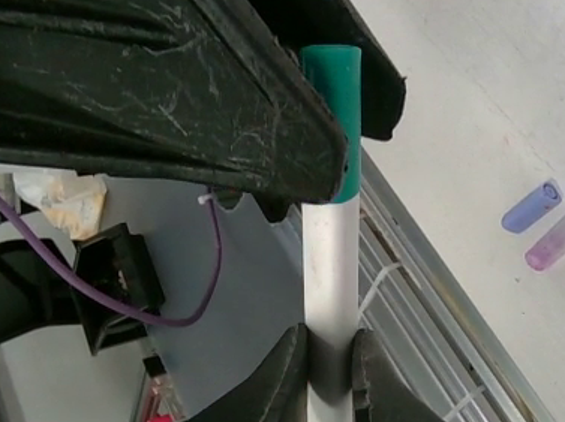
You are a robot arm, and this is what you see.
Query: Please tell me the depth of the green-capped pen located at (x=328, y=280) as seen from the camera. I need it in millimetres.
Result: 127
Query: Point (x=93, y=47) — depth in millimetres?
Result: 106
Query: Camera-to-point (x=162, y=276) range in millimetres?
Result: 792
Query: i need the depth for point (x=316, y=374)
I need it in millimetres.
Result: 133
